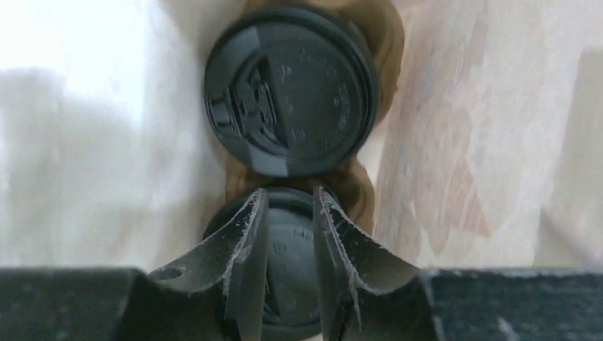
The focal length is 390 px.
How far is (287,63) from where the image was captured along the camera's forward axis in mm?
181

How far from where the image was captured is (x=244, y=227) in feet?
0.340

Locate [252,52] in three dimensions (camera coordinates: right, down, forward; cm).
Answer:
(-2.2, -5.4, 17.6)

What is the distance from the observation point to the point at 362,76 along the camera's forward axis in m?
0.183

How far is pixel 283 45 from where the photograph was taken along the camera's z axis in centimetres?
17.6

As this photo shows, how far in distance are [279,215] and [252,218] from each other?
0.094 metres

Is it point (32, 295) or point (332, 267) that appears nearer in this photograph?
point (32, 295)

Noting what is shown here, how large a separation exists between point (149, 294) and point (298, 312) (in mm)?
188

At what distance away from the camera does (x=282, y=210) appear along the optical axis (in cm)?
20.5

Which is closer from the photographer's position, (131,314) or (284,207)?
(131,314)

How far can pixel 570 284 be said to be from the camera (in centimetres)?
3.4

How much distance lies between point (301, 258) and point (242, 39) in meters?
0.112

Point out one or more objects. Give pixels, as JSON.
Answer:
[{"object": "brown pulp carrier", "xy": [377, 16]}]

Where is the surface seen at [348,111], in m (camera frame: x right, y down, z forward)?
(0.023, -0.029, 0.191)

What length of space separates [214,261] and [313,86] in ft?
0.405

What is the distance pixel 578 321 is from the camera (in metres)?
0.032

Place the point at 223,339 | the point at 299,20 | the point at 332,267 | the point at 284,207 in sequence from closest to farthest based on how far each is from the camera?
the point at 223,339 → the point at 332,267 → the point at 299,20 → the point at 284,207

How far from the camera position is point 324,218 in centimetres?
11.2
